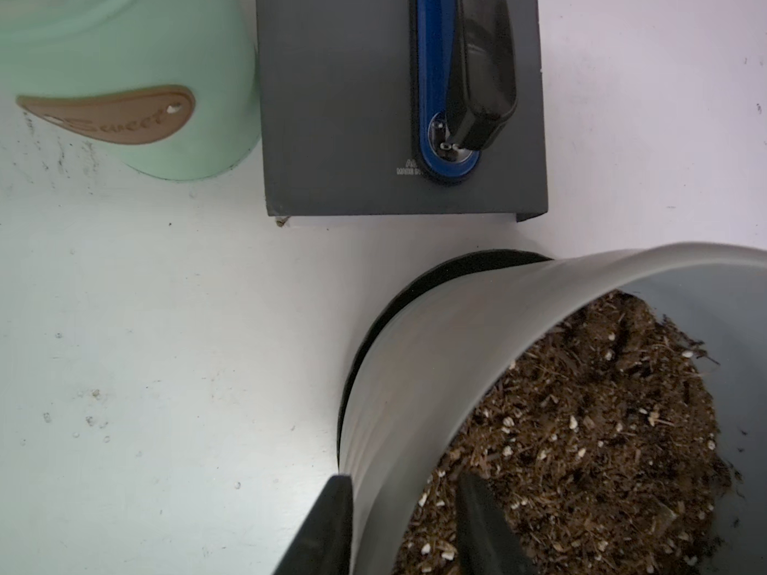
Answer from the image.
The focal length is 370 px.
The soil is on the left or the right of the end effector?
right
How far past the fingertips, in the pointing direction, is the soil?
0.048 m
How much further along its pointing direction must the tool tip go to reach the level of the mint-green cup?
0.057 m
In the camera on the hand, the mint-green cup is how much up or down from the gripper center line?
0.101 m up
